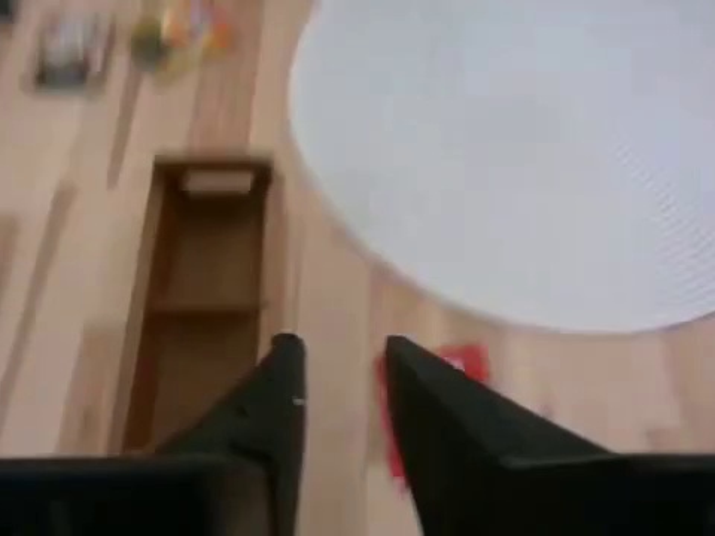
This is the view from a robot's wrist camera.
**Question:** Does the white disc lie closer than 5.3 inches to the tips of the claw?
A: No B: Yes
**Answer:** A

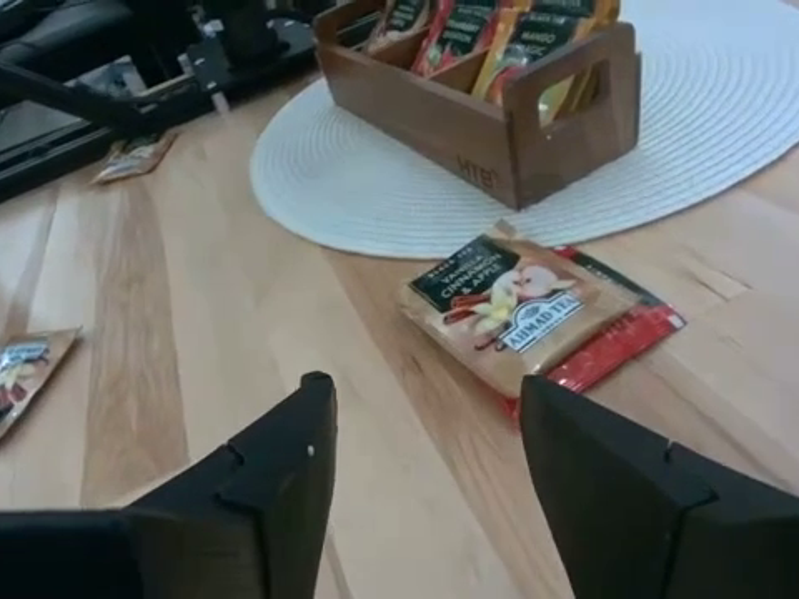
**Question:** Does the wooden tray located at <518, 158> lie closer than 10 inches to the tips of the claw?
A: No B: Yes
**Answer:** B

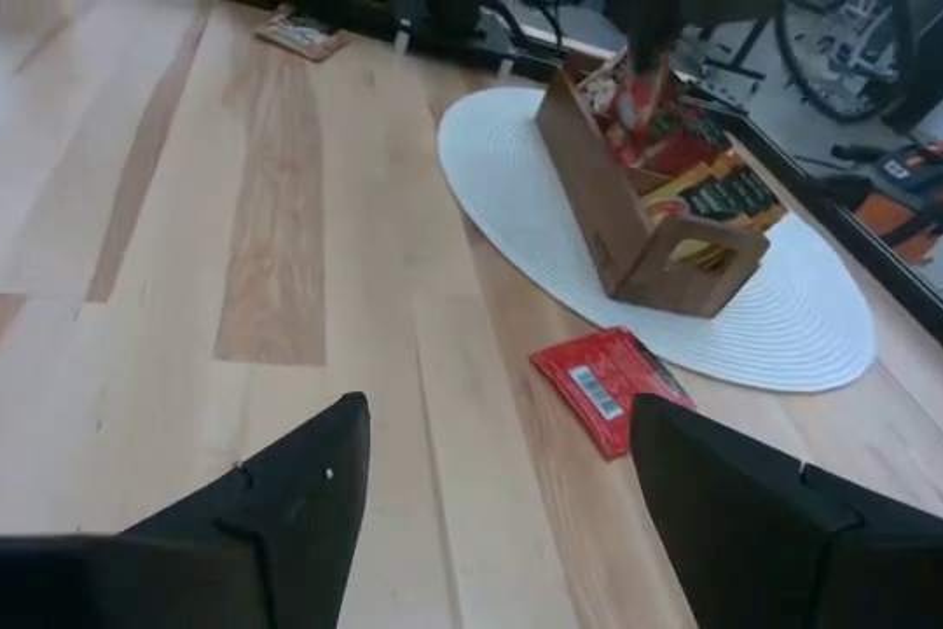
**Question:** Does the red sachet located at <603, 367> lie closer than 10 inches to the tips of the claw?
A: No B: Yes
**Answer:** B

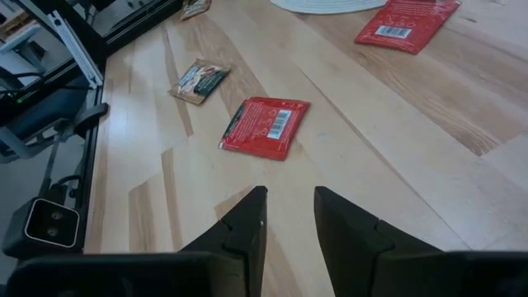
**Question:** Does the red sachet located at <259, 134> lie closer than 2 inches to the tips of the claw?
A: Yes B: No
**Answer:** B

